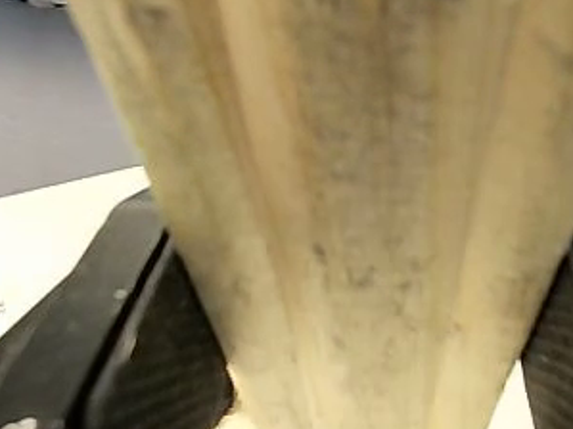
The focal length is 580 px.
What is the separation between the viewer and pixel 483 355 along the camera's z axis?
72mm

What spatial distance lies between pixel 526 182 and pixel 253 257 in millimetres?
29

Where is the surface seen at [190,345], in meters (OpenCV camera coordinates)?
(-0.011, 0.015, 0.073)

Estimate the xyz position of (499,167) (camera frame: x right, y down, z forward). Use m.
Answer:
(0.020, -0.004, 0.051)

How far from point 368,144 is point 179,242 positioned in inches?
1.00

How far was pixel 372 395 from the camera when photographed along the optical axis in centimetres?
7.9

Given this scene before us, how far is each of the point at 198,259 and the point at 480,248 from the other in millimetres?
30

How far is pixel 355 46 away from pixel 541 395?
0.171ft

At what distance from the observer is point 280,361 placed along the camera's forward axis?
0.254ft

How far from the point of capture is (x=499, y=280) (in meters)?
0.061

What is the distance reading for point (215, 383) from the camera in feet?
0.263

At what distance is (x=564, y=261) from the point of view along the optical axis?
6.3 cm

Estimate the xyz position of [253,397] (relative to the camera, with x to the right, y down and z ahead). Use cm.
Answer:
(-0.4, 2.6, 8.8)

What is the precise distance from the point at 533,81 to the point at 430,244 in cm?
2.0

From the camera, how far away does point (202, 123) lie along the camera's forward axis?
53 mm

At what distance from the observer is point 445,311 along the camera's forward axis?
0.065m

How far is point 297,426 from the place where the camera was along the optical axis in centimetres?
9.0
